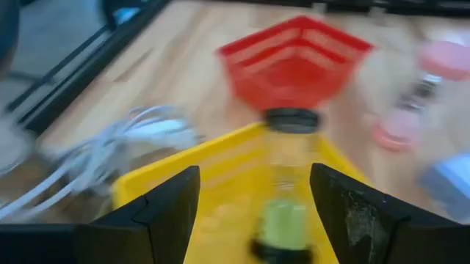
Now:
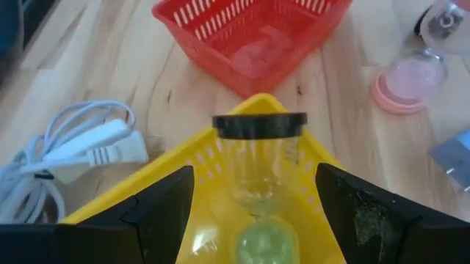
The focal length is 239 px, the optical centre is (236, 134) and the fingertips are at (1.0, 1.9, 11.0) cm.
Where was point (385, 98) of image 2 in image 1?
[382, 137]
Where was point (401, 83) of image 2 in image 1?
[395, 125]
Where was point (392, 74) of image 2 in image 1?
[387, 118]
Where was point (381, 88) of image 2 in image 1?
[379, 129]
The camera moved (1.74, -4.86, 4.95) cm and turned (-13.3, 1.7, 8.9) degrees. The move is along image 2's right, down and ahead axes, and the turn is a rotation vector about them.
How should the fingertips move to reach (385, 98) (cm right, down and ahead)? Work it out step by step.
Match in image 1: (382, 137)
Lens distortion: small
Corrected for the turn = (382, 137) rotated by (13.3, -1.7, -8.9) degrees = (372, 58)
Disparity in y = 58 - 98 = -40 px
Pixels from centre = 58 - 134 = -76 px
Depth = (focal length * move down - pixels from centre * move ahead) / disparity = (239 * (-4.86) - (-76) * 4.95) / (-40) = (-1161.54 - (-376.2)) / (-40) = -785.34 / (-40) = 19.6 cm
Right of the camera ~ 12.4 cm
Down from the camera ~ -3.0 cm
From the fingertips = (right, down, depth) - fingertips = (12.4, -3.0, 19.6) - (1.0, 1.9, 11.0) = (11.4, -4.9, 8.6) cm
Between the fingers? no
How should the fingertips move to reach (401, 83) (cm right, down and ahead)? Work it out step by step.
Match in image 1: (395, 125)
Lens distortion: small
Corrected for the turn = (395, 125) rotated by (13.3, -1.7, -8.9) degrees = (385, 44)
Disparity in y = 44 - 83 = -39 px
Pixels from centre = 44 - 134 = -90 px
Depth = (focal length * move down - pixels from centre * move ahead) / disparity = (239 * (-4.86) - (-90) * 4.95) / (-39) = (-1161.54 - (-445.5)) / (-39) = -716.04 / (-39) = 18.4 cm
Right of the camera ~ 12.9 cm
Down from the camera ~ -4.0 cm
From the fingertips = (right, down, depth) - fingertips = (12.9, -4.0, 18.4) - (1.0, 1.9, 11.0) = (11.9, -5.9, 7.4) cm
Between the fingers? no
